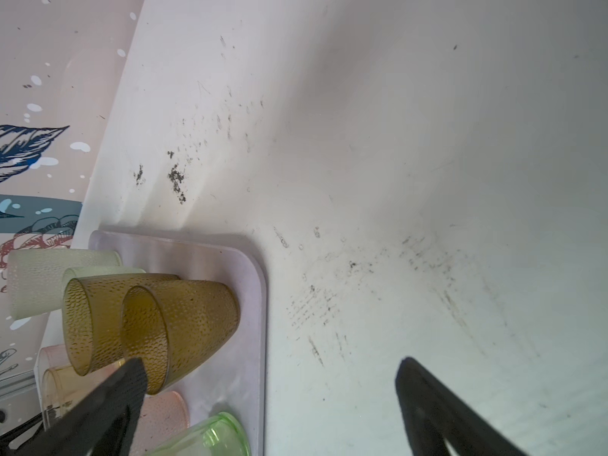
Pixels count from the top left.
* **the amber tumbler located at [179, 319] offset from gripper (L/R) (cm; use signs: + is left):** 6.2
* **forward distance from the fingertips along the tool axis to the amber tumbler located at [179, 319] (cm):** 7.2
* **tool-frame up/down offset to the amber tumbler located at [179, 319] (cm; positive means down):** 4.9
